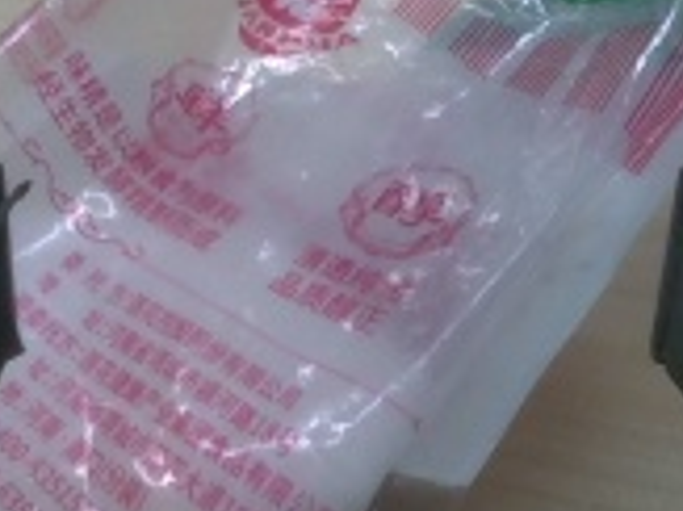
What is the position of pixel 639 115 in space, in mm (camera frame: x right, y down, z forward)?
(43, -21, 137)

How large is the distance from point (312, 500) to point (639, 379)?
3.56 inches

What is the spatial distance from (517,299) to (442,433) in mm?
21

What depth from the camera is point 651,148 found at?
5.24 inches

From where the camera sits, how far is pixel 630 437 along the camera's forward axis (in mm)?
172

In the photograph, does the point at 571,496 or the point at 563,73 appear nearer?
the point at 563,73

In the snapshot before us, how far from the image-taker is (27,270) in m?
0.13

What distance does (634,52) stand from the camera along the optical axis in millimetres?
144

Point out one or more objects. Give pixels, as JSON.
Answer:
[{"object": "bag", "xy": [307, 173]}]

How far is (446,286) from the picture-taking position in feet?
0.42

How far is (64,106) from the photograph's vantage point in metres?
0.14

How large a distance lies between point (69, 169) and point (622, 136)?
0.08 m

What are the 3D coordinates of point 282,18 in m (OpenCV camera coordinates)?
(-0.010, -0.042, 0.157)

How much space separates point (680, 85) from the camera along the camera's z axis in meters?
0.14

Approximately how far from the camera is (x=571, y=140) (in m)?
0.14

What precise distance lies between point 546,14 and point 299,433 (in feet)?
0.27
